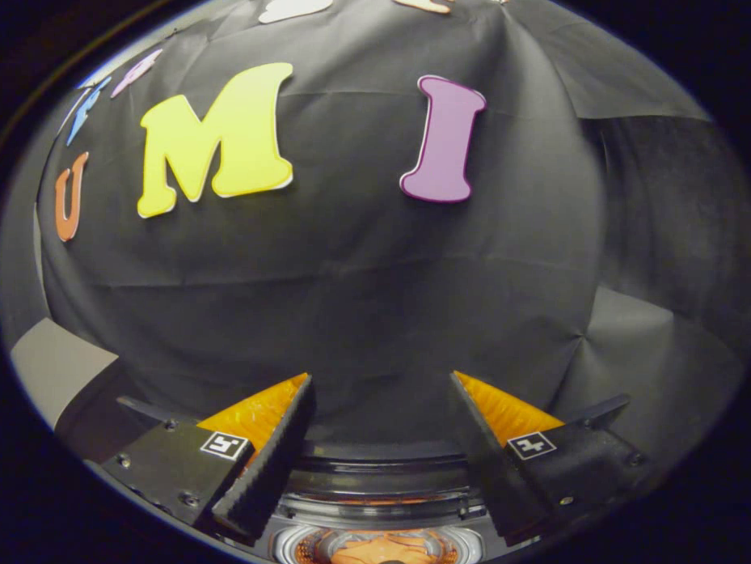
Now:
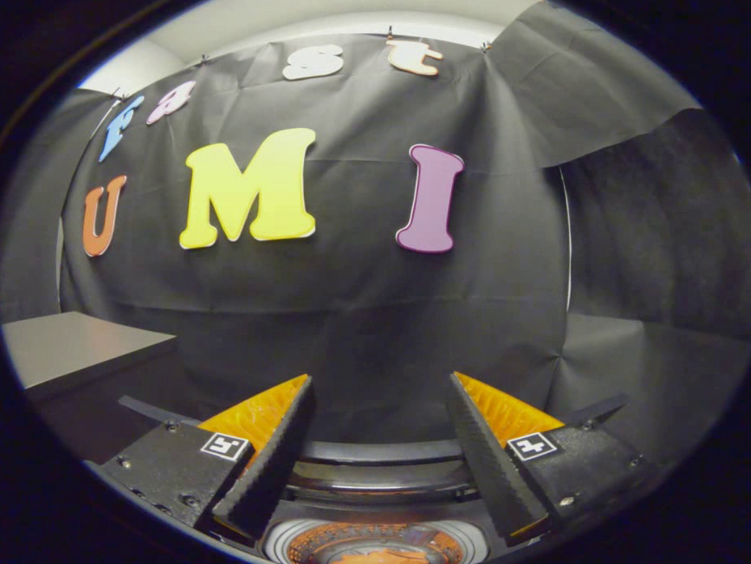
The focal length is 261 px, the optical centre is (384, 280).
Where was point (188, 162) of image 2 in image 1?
[143, 121]
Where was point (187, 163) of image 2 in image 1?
[142, 123]
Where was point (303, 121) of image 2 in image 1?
[278, 58]
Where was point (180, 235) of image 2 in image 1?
[138, 203]
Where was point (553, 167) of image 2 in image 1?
[593, 121]
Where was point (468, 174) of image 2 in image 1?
[490, 114]
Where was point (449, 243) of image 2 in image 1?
[466, 191]
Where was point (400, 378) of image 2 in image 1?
[403, 348]
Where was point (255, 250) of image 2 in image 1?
[221, 210]
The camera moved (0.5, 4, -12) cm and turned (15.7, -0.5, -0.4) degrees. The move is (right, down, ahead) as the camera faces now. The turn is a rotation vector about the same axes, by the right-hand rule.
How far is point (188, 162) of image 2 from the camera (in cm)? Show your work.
Match in image 1: (143, 121)
Lens distortion: too large to triangulate
Depth ≈ 47.7 cm
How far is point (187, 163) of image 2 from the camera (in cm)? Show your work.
Match in image 1: (142, 123)
Lens distortion: too large to triangulate
Depth ≈ 47.8 cm
